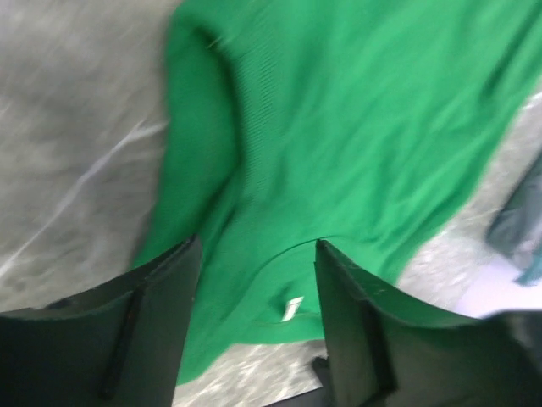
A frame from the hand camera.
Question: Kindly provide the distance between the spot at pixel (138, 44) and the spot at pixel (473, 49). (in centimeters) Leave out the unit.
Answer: 23.8

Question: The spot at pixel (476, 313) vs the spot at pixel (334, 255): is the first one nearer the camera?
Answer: No

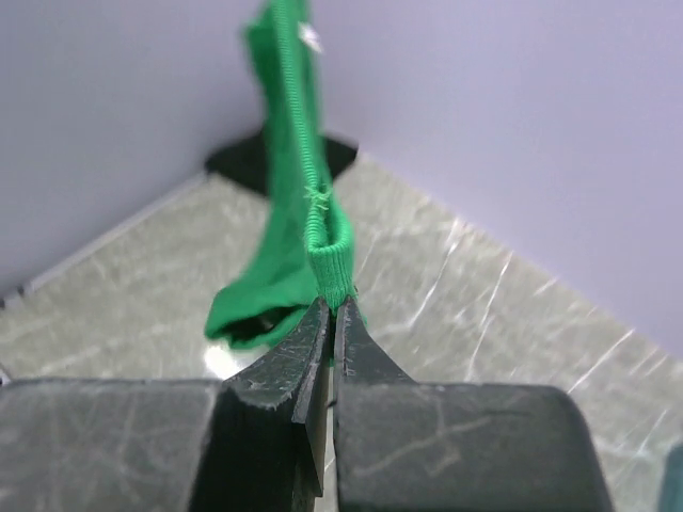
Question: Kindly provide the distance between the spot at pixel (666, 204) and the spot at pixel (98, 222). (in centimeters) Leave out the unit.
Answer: 88.7

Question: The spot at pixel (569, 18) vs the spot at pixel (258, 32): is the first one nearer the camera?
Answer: No

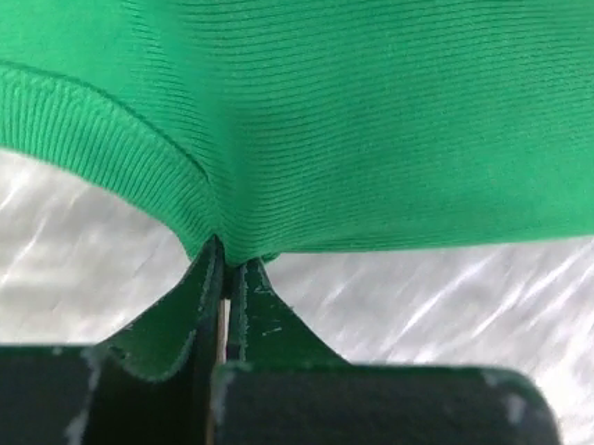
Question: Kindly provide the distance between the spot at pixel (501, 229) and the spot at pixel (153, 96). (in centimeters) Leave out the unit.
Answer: 11.2

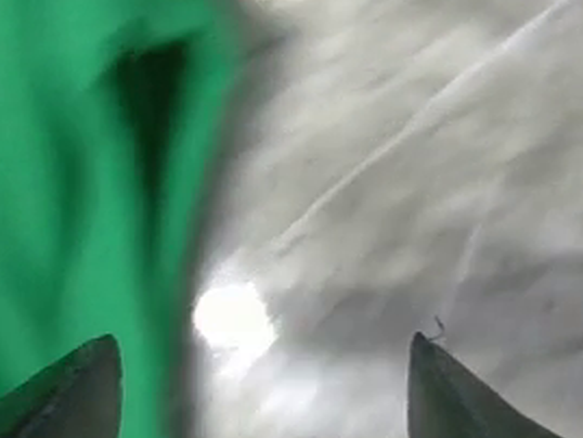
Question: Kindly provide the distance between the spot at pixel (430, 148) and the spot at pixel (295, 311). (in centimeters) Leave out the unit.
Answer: 4.6

